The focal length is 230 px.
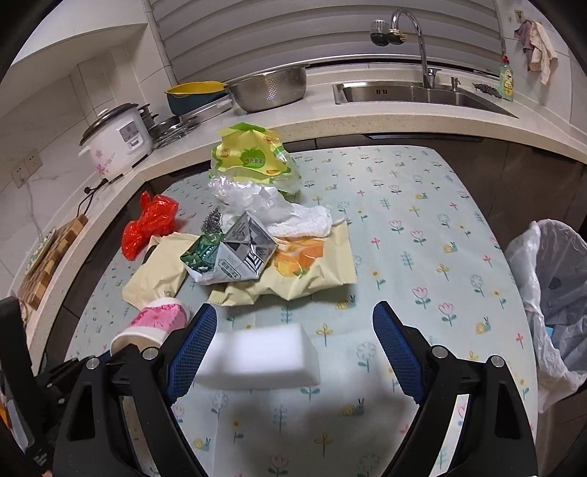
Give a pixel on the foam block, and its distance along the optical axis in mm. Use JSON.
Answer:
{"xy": [256, 355], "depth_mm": 120}

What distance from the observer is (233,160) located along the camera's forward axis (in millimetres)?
340

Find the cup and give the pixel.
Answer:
[157,319]

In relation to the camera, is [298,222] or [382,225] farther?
[382,225]

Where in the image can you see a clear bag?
(550,293)

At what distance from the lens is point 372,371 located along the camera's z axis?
0.509 feet

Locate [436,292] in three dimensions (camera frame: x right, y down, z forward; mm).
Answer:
(135, 43, 184)

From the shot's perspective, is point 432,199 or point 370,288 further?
point 432,199

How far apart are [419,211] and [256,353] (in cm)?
25.5

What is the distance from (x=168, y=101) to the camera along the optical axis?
2.218 feet

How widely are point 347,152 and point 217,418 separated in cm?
45.7

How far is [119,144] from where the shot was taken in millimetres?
503

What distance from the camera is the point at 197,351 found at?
0.288 ft

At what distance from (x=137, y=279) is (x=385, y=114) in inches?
20.22

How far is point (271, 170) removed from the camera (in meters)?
0.314

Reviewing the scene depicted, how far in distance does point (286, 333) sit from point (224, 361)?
0.043m

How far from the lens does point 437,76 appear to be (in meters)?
0.612

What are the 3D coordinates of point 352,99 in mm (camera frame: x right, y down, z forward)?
(222, -574, 736)

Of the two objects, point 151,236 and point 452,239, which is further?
point 151,236

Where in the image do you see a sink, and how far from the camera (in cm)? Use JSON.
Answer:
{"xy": [421, 93], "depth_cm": 63.9}

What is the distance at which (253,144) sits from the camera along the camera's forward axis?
0.313m
